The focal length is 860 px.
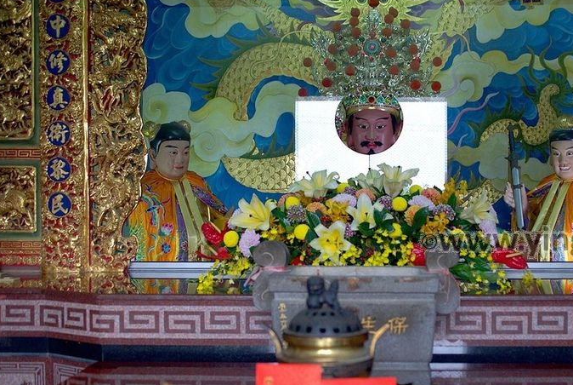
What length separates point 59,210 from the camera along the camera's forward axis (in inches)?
200

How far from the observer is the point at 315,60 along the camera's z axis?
5.21m

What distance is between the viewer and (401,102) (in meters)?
5.16

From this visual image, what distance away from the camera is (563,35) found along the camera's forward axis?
5019 mm

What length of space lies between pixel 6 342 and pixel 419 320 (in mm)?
2198

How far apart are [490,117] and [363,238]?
7.29 ft

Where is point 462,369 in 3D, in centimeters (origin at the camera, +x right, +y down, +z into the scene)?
(62, 62, 299)

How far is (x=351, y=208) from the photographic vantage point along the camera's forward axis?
10.4 feet

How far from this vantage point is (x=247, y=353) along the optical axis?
10.6 feet

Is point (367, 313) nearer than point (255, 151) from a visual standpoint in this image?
Yes

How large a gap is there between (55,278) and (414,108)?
230 cm

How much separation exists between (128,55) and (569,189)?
2704 mm

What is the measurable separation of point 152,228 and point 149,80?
89 cm

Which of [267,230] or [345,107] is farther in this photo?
[345,107]

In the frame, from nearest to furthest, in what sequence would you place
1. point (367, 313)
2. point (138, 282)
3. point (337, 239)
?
point (367, 313) → point (337, 239) → point (138, 282)

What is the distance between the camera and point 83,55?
16.7 ft

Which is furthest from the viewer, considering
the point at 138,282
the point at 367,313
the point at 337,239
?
the point at 138,282

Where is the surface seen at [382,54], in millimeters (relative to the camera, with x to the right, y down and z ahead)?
(580, -828, 5172)

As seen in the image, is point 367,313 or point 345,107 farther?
point 345,107

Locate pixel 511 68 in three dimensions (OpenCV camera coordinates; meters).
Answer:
(1.33, -0.74, 5.07)

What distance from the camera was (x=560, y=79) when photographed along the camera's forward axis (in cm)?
502

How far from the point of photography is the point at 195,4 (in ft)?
17.3

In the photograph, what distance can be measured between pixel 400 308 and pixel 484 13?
3050 millimetres
